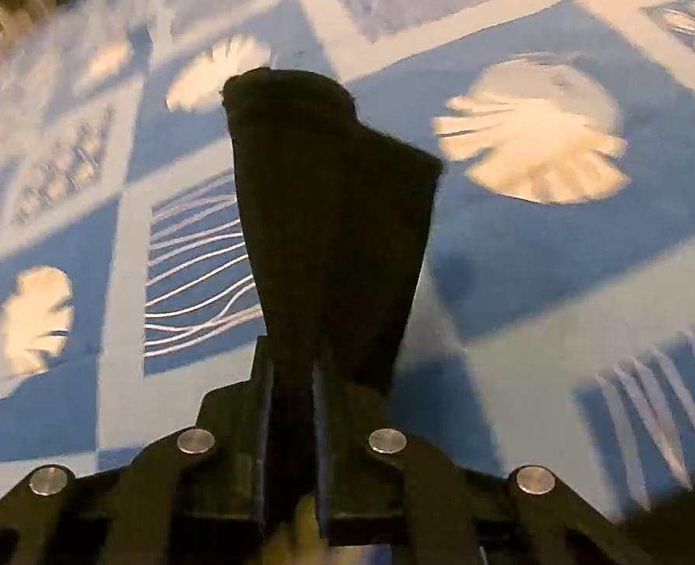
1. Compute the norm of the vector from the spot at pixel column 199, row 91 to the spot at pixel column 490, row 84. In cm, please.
30.5 cm.
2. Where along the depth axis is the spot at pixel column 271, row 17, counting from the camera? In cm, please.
50.7 cm.
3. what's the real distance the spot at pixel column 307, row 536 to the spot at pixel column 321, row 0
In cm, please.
53.4 cm.
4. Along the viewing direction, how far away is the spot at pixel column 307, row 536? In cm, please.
20.3 cm.
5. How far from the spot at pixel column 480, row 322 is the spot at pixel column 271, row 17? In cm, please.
45.9 cm.
